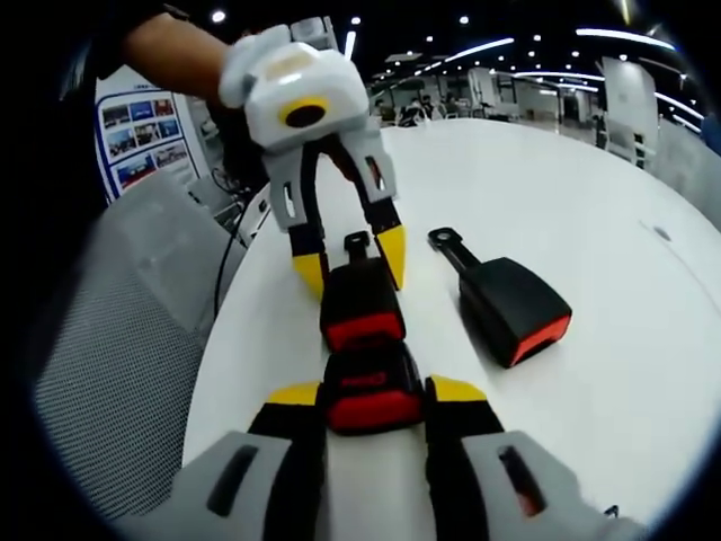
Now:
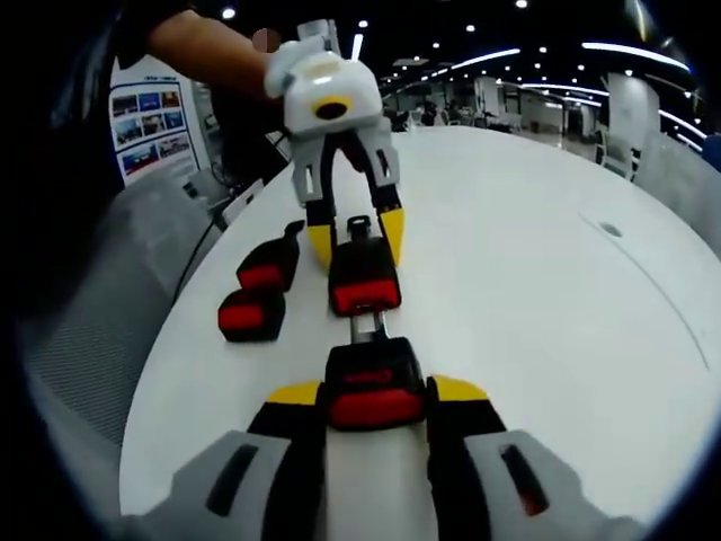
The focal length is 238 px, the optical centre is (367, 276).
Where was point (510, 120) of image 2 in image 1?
[508, 109]
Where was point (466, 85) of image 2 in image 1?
[460, 77]
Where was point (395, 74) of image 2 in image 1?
[389, 71]
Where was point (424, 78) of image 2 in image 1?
[417, 72]
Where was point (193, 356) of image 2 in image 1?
hidden
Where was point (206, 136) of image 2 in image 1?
[204, 143]
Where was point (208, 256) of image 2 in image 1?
[238, 279]
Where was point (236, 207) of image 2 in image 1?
[250, 216]
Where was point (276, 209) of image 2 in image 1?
hidden
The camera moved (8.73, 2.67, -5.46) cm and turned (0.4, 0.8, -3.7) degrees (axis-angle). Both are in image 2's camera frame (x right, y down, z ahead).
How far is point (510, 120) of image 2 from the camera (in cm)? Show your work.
Match in image 1: (508, 109)
Lens distortion: too large to triangulate
Depth ≈ 355.5 cm
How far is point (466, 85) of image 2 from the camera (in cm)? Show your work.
Match in image 1: (460, 77)
Lens distortion: too large to triangulate
Depth ≈ 378.9 cm
